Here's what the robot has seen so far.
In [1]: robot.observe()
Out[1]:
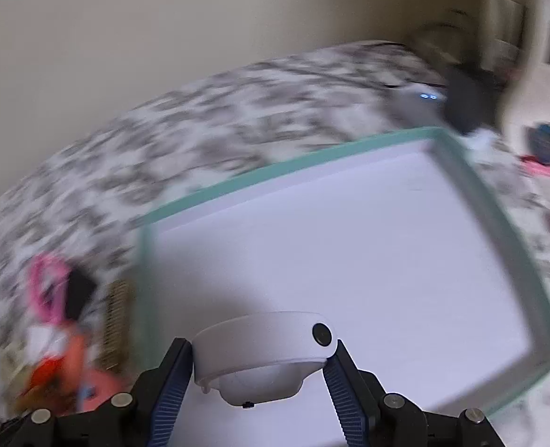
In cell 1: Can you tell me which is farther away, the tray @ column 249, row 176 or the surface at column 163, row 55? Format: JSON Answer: {"estimate": "surface at column 163, row 55"}
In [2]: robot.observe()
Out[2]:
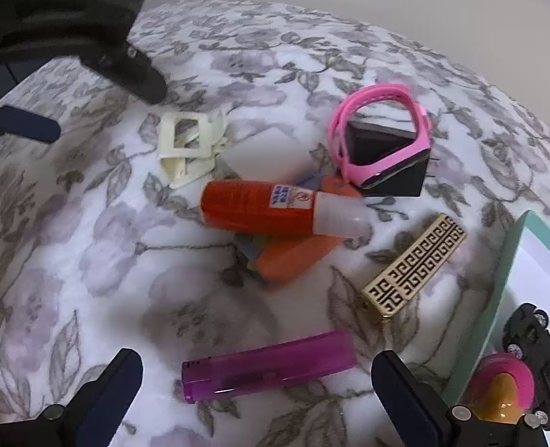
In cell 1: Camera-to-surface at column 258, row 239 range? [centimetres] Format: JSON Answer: {"estimate_cm": 24.0}
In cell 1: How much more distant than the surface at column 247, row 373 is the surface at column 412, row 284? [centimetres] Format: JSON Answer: {"estimate_cm": 9.4}
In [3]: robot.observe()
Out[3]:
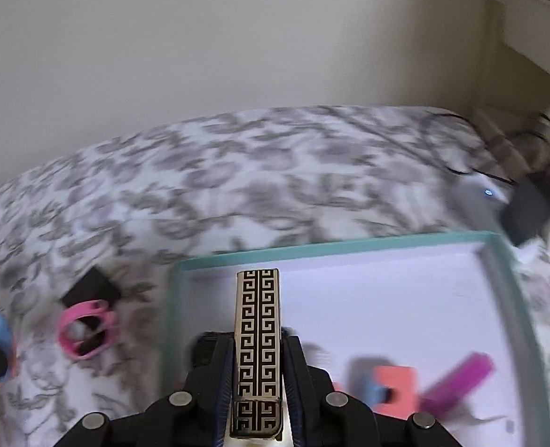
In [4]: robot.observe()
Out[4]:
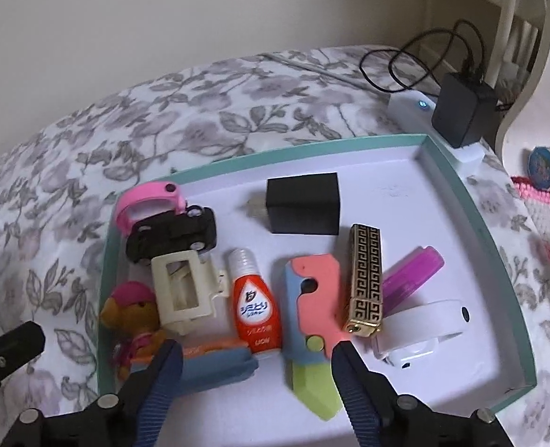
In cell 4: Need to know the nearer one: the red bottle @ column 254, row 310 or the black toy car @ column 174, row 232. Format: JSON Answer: {"estimate": "red bottle"}
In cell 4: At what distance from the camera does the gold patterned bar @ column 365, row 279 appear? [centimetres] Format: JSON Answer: {"estimate_cm": 17.0}
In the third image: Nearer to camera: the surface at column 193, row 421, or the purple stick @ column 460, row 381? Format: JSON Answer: {"estimate": "surface at column 193, row 421"}
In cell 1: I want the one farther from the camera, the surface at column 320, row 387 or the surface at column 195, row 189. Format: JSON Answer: {"estimate": "surface at column 195, row 189"}
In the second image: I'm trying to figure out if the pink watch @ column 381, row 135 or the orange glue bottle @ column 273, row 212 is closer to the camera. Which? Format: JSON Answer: {"estimate": "orange glue bottle"}
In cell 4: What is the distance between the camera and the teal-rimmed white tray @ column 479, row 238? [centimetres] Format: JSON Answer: {"estimate_cm": 19.0}
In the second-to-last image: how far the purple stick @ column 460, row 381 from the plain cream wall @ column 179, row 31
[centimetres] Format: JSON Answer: {"estimate_cm": 54.2}
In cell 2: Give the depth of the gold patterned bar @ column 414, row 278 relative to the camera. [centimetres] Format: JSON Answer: {"estimate_cm": 13.2}
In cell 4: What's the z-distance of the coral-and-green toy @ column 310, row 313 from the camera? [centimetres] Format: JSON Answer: {"estimate_cm": 16.9}
